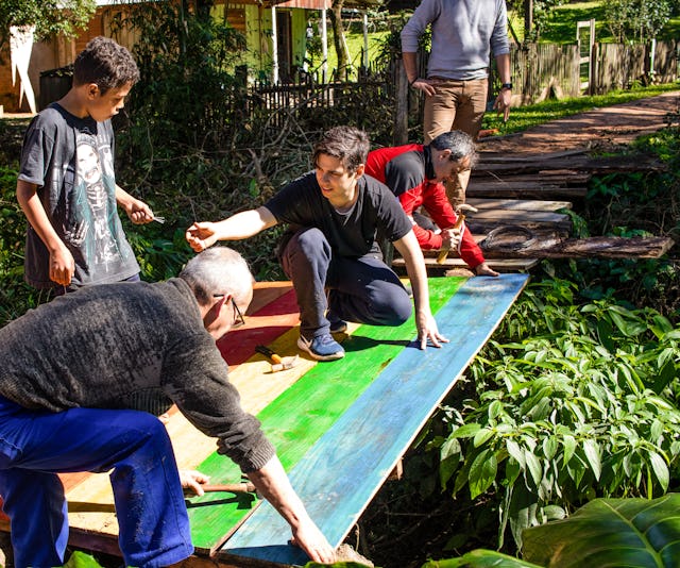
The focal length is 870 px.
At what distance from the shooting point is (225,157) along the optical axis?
835cm

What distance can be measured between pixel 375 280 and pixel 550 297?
1590 mm

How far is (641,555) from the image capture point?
1398mm

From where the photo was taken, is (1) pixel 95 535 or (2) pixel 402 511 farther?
(2) pixel 402 511

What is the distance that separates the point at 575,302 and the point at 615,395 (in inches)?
77.2

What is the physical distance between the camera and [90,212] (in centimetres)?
371

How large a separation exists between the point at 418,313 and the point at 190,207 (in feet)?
13.1

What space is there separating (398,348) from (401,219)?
2.18 ft

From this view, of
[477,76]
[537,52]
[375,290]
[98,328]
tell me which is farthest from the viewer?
[537,52]

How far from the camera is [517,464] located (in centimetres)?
355

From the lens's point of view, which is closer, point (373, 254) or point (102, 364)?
point (102, 364)

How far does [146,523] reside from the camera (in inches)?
98.5

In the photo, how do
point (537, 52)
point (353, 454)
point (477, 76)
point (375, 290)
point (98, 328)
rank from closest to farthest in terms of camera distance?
1. point (98, 328)
2. point (353, 454)
3. point (375, 290)
4. point (477, 76)
5. point (537, 52)

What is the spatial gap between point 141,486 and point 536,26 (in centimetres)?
2182

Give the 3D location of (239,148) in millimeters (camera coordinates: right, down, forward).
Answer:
(-987, -1331, 8578)

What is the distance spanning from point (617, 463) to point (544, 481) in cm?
33

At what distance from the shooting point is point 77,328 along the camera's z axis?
2422 millimetres

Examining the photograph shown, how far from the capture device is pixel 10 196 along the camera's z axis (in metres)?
6.73

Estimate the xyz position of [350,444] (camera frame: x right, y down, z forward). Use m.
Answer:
(0.04, 0.61, 3.34)

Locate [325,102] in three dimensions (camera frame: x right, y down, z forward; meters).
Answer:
(-0.15, -1.93, 9.29)

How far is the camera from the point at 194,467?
3191 millimetres

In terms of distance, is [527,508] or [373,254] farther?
[373,254]

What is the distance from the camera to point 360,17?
30.5 metres
